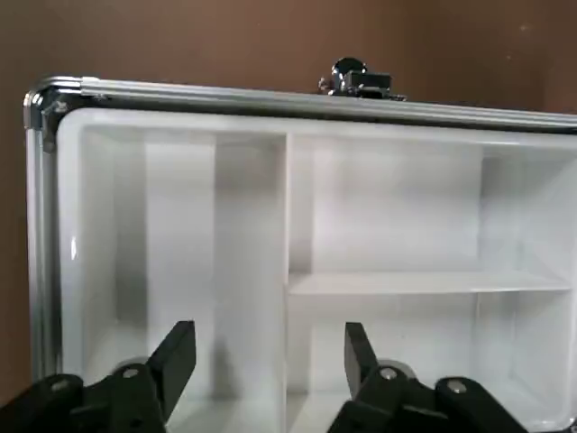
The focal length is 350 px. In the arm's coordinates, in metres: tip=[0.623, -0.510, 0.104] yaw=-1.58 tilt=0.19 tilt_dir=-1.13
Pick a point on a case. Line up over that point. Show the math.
Case: at (271, 218)
Spot straight below the gripper: (267, 320)
Offset right in the image ~ 0.003 m
Offset up in the image ~ 0.052 m
Image right, in the arm's axes = (cos(yaw), sin(yaw)) = (cos(-1.58), sin(-1.58)) = (-0.009, -1.000)
Image up, in the arm's axes = (-sin(yaw), cos(yaw)) = (1.000, -0.009)
Move = offset right * image right + offset up * image up = 0.003 * (-0.009, -1.000) + 0.052 * (1.000, -0.009) = (0.052, -0.003) m
Target = tip + move = (0.623, -0.510) + (0.052, -0.003) = (0.675, -0.513) m
Distance to move = sqrt(0.052**2 + (-0.003)**2) = 0.052 m
Lined up to begin with (within 0.02 m)? 0.052 >= 0.02, so no
